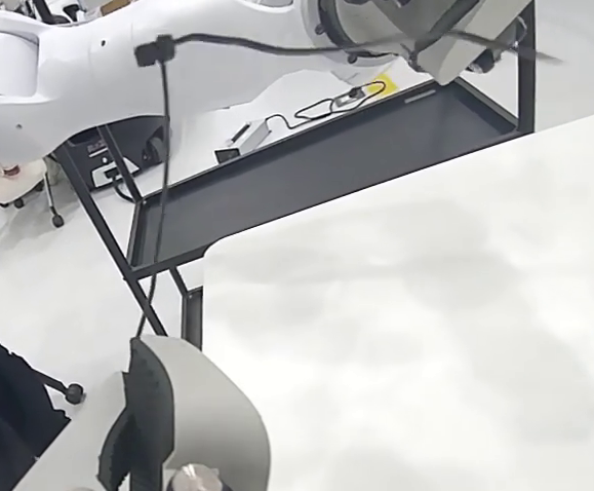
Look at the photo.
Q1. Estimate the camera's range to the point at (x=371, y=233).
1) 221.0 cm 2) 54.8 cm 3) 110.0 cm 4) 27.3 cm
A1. 2) 54.8 cm

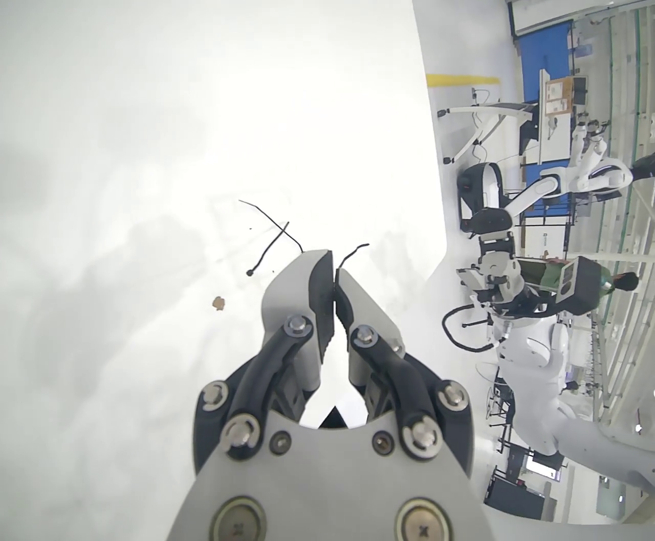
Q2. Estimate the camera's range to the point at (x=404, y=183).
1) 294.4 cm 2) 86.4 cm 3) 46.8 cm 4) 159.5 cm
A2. 3) 46.8 cm

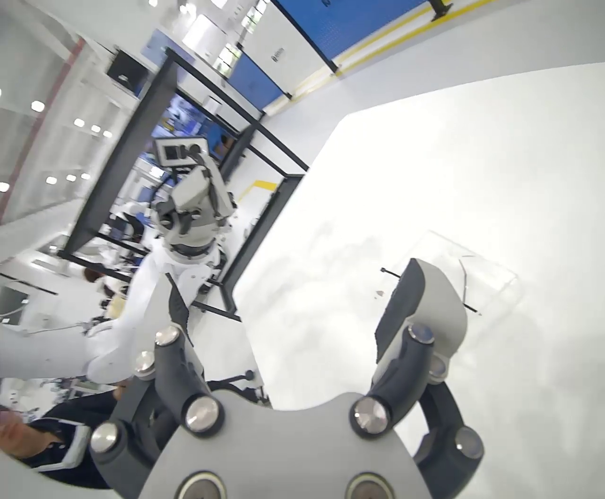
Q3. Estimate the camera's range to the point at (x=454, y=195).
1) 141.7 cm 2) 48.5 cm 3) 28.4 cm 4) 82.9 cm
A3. 3) 28.4 cm

